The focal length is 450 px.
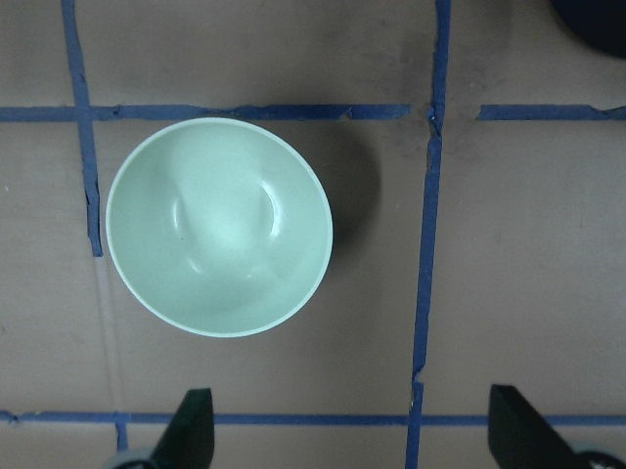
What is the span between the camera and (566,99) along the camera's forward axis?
0.970 feet

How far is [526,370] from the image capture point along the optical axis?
0.347m

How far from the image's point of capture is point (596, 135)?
301mm

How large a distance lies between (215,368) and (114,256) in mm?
129

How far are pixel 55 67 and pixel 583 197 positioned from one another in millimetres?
365

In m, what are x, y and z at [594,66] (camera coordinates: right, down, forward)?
(0.179, -0.108, 0.290)

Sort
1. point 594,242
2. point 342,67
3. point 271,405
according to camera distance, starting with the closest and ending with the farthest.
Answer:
point 342,67 → point 594,242 → point 271,405

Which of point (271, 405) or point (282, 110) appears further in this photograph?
point (271, 405)

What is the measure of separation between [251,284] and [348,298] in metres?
0.072

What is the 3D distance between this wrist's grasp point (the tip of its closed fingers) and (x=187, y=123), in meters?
0.171

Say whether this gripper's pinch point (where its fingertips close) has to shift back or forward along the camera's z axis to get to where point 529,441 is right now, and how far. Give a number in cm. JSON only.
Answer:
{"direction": "back", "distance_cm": 4.2}

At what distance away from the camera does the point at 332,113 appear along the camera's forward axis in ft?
0.988

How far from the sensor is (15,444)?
0.374m

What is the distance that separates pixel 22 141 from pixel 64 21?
8.5 centimetres

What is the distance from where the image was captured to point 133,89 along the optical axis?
0.300 metres

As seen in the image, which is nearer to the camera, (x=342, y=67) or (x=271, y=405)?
(x=342, y=67)

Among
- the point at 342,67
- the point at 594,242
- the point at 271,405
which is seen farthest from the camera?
the point at 271,405

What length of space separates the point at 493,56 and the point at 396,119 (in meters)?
0.072

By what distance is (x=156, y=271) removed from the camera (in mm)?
298

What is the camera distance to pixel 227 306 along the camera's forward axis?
0.305m

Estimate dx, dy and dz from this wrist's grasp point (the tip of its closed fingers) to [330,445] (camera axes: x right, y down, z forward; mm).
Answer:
(0, 113, 208)

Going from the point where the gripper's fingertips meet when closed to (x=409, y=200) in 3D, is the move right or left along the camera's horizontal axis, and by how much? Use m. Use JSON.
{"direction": "right", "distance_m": 0.054}

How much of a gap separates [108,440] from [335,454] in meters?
0.186

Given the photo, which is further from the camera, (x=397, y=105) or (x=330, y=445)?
(x=330, y=445)

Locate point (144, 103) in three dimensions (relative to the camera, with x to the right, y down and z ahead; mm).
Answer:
(-114, -88, 302)

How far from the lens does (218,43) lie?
0.957ft

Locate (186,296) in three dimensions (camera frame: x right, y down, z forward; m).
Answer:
(-0.086, 0.041, 0.303)
